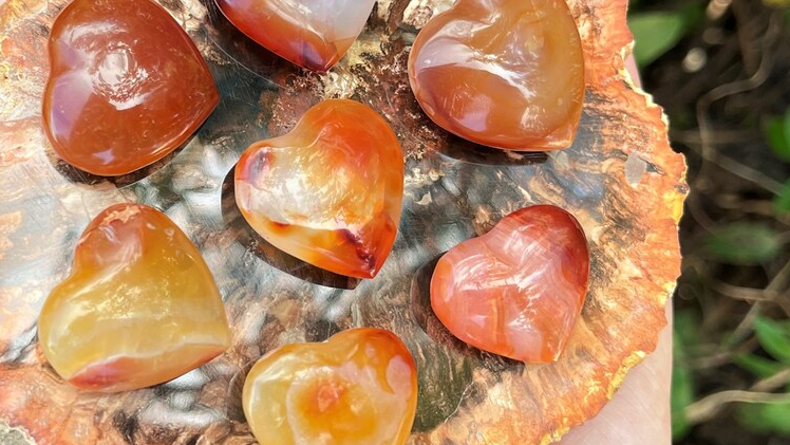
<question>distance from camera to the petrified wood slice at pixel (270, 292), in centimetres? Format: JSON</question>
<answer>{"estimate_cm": 22.8}</answer>
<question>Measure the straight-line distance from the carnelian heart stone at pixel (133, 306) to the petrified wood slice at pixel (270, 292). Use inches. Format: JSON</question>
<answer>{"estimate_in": 1.1}</answer>
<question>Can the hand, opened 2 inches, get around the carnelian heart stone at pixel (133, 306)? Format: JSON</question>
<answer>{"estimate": true}</answer>
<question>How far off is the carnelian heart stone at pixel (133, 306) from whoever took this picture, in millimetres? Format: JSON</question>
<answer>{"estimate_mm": 209}</answer>
